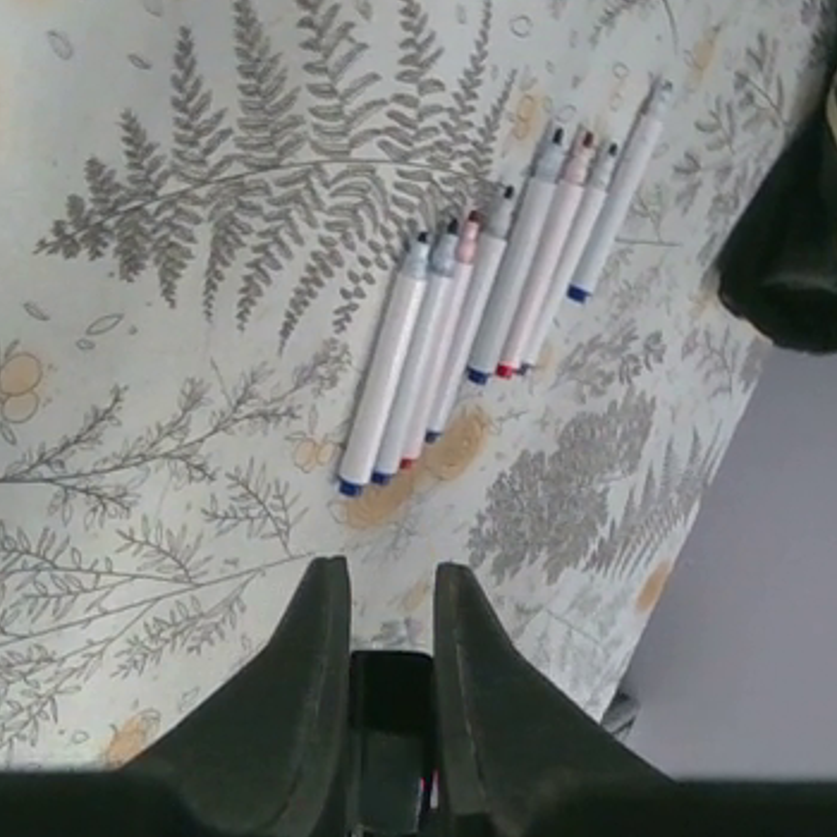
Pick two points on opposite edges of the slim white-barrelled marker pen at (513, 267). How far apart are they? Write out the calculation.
True size ≈ 8.7 cm
Endpoints: (476, 380), (561, 128)
Apparent size = √((561 - 476)² + (380 - 128)²) = 266 px
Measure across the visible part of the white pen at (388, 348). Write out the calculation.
True size ≈ 8.3 cm
Endpoints: (353, 495), (416, 234)
Apparent size = √((416 - 353)² + (495 - 234)²) = 268 px
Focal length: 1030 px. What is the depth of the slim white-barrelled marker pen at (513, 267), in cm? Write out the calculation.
Depth = focal length × true size / apparent size = 1030 × 8.7 / 266 = 33.7 cm
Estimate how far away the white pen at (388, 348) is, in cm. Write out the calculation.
Depth = focal length × true size / apparent size = 1030 × 8.3 / 268 = 31.9 cm
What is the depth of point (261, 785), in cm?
7.1
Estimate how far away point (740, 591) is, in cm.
72.4
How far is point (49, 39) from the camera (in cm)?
18.8
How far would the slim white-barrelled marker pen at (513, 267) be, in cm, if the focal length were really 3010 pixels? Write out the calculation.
Depth = focal length × true size / apparent size = 3010 × 8.7 / 266 = 98.4 cm
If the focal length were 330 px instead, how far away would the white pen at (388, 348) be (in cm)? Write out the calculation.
Depth = focal length × true size / apparent size = 330 × 8.3 / 268 = 10.2 cm
